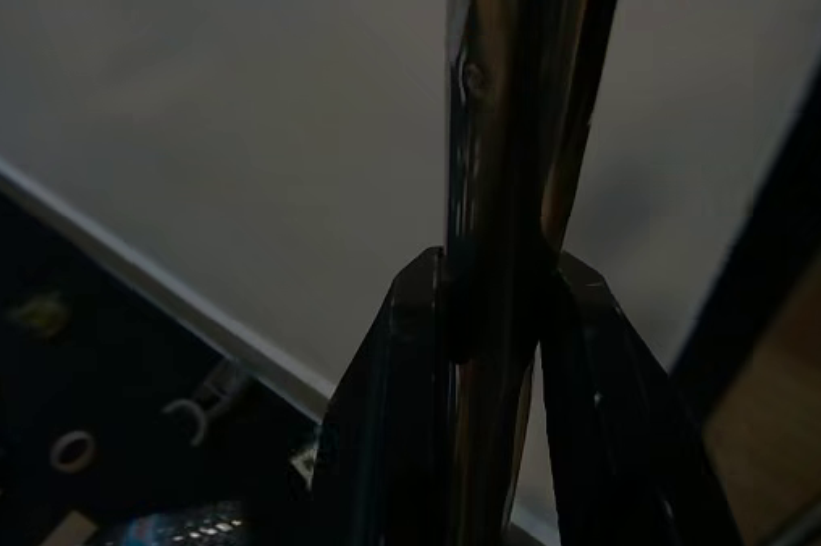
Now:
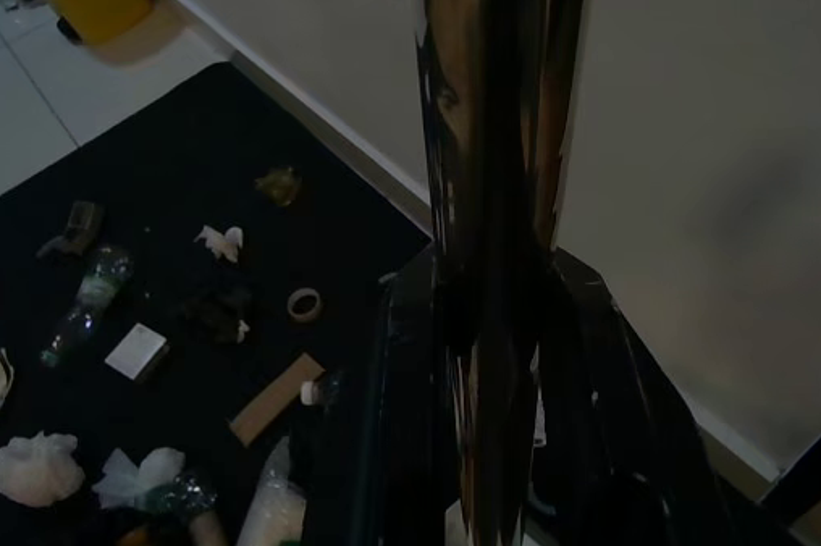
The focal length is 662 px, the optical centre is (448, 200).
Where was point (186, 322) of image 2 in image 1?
out of view
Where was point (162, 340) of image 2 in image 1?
out of view
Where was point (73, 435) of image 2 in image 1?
out of view
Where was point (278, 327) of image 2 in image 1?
[39, 484]
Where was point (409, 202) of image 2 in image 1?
[202, 323]
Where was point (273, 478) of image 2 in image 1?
out of view
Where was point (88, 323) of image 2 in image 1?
out of view
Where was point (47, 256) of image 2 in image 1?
out of view
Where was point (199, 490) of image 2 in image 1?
out of view
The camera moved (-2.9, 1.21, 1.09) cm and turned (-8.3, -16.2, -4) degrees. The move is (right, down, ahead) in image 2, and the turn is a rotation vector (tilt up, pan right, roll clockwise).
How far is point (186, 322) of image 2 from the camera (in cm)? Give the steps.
In image 1: out of view, so can't triangulate
Estimated depth ≈ 98.7 cm
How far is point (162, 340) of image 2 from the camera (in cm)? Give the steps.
In image 1: out of view, so can't triangulate
Estimated depth ≈ 95.7 cm
